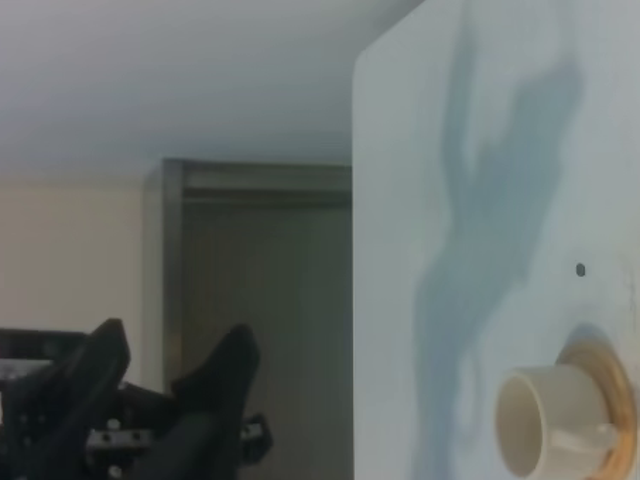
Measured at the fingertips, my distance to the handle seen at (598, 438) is 0.28m.
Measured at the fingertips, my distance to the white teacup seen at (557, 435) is 0.27m.
